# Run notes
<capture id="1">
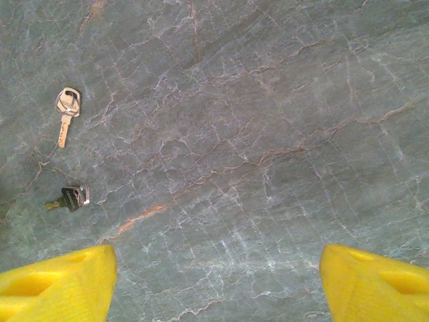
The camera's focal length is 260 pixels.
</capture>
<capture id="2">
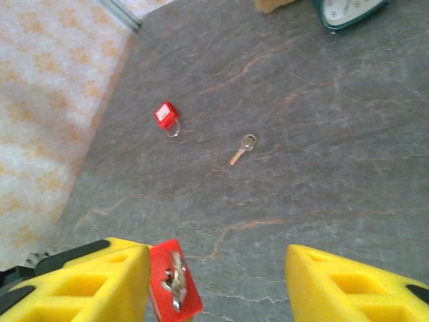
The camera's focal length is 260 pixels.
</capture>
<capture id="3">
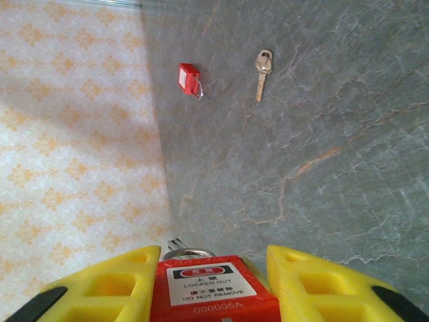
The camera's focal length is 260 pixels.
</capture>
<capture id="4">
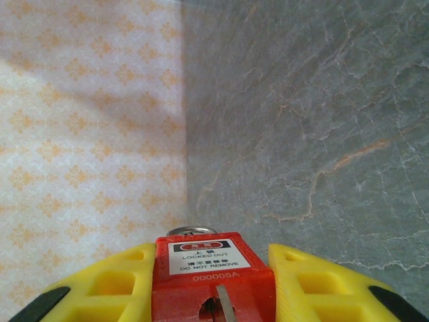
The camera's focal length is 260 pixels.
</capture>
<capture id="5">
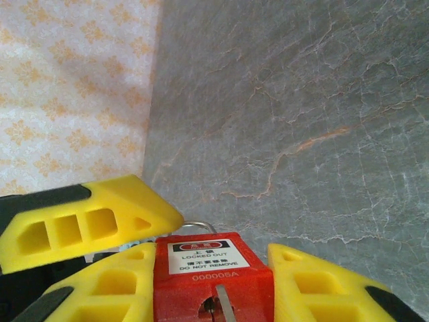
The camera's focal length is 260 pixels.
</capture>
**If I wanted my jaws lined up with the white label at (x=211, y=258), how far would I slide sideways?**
left 0.2 centimeters

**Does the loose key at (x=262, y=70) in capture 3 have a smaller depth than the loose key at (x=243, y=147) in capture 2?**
yes

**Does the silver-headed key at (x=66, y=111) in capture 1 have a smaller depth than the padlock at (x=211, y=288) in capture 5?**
no

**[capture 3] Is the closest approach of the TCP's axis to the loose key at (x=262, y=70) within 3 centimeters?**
no

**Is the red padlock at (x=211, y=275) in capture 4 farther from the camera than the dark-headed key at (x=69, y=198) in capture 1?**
no

